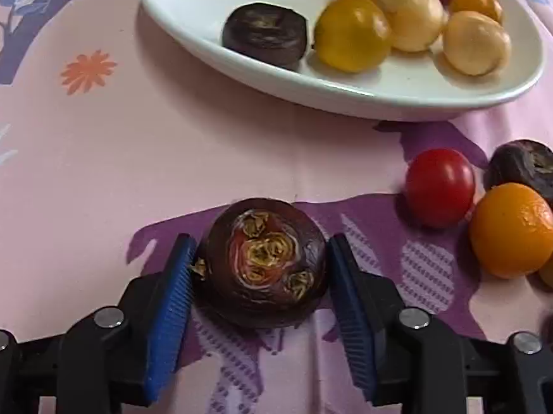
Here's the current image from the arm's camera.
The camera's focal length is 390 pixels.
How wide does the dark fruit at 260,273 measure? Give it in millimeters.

37 mm

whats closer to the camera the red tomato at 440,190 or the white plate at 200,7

The red tomato

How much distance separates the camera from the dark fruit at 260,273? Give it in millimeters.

104 mm

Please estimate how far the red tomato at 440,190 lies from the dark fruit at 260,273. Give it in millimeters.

73 mm

